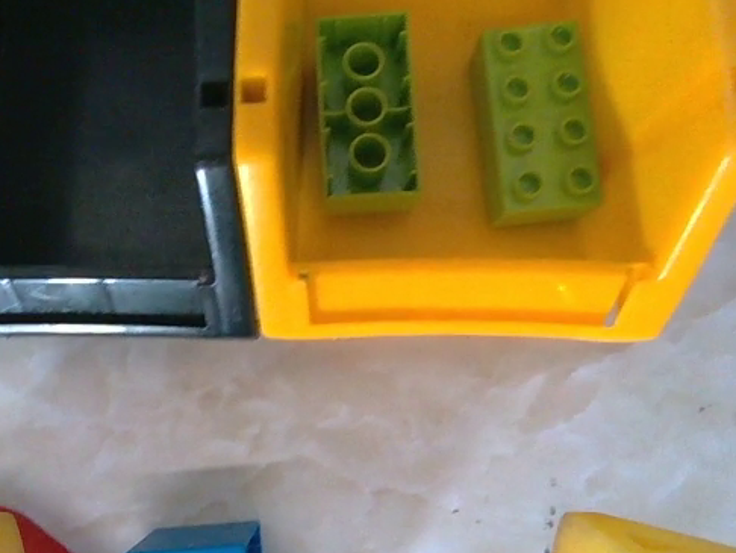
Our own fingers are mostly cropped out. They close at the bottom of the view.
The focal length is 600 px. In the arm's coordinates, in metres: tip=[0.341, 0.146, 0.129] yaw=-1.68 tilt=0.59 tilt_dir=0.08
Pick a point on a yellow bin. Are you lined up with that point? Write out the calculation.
Yellow bin: at (467, 305)
Spot straight below the gripper: (329, 461)
Offset right in the picture ≈ 0.044 m
Offset up in the picture ≈ 0.050 m
Picture right, in the arm's axes = (cos(yaw), sin(yaw)) = (cos(-1.68), sin(-1.68)) = (-0.109, -0.994)
Picture up, in the arm's axes = (-sin(yaw), cos(yaw)) = (0.994, -0.109)
Move = offset right × picture right + offset up × picture up = 0.044 × (-0.109, -0.994) + 0.050 × (0.994, -0.109) = (0.045, -0.049) m
Goal = tip + move = (0.341, 0.146) + (0.045, -0.049) = (0.386, 0.097) m
Distance to move = √(0.045² + (-0.049)²) = 0.067 m
Lined up (within 0.02 m)? 0.067 ≥ 0.02, so no
